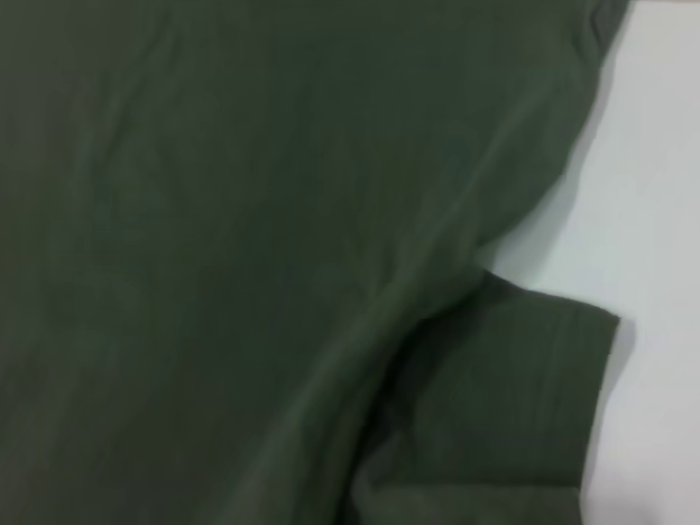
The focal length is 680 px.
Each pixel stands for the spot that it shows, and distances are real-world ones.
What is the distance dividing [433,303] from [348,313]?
37 millimetres

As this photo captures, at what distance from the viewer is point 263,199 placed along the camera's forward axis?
0.324m

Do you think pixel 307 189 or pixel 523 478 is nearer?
pixel 523 478

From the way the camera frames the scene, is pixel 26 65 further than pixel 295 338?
Yes

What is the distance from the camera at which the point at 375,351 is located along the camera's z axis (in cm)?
26.4

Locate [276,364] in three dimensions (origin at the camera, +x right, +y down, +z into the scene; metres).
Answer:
(-0.031, 0.042, 0.282)

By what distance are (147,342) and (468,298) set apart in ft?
0.469

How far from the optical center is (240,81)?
36.4 centimetres

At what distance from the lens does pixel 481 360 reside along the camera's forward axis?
0.855 ft

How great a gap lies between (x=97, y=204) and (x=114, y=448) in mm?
130

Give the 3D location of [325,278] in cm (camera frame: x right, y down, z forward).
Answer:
(-1.0, 0.7, 29.4)

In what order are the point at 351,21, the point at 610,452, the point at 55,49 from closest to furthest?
1. the point at 610,452
2. the point at 351,21
3. the point at 55,49

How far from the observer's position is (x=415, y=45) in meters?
0.341

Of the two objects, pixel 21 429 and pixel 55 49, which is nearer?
pixel 21 429

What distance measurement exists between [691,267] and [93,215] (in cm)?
27.5

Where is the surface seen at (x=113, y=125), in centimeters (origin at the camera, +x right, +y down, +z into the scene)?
(-12.9, -7.5, 37.6)

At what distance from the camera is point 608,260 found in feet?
0.874

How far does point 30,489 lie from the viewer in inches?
11.29

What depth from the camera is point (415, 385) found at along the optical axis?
0.863 ft

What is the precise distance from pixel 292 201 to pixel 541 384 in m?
0.140

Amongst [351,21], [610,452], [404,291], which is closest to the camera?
[610,452]

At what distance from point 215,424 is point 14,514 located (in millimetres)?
93

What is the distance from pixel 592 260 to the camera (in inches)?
10.56
